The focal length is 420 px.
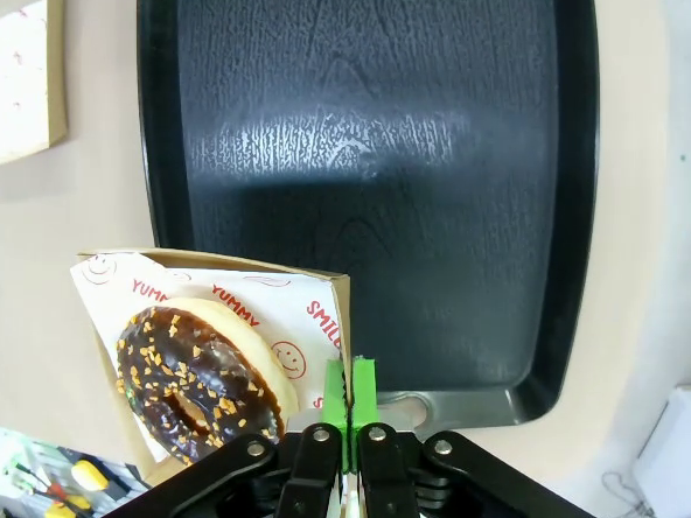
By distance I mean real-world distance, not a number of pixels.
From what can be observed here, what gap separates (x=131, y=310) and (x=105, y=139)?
0.614 ft

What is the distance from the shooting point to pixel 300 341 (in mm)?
147

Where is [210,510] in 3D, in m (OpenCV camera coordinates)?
(-0.031, 0.057, 0.081)

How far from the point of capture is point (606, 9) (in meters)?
0.216

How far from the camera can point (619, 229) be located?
0.265m

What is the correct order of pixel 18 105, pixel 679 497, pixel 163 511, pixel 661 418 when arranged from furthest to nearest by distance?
pixel 661 418 > pixel 679 497 > pixel 18 105 > pixel 163 511

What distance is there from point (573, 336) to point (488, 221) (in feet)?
0.335

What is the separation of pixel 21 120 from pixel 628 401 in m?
1.796

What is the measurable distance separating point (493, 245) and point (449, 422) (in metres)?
0.138

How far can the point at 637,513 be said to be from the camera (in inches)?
59.14

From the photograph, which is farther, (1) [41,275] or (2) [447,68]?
(1) [41,275]

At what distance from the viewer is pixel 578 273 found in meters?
0.252

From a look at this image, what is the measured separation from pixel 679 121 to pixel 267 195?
1.221 m

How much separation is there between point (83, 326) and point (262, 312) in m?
0.273

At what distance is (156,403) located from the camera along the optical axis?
147 millimetres

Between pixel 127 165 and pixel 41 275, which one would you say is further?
pixel 41 275

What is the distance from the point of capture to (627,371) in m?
0.303

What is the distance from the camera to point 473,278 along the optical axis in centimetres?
28.1

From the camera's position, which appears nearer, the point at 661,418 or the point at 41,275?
the point at 41,275

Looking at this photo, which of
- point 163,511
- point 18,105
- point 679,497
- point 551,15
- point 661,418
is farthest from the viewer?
point 661,418

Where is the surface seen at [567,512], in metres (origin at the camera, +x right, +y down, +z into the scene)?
(0.045, 0.051, 0.066)

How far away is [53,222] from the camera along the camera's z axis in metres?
0.294

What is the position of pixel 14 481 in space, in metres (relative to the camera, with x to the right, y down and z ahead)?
(-0.657, 0.434, 0.566)
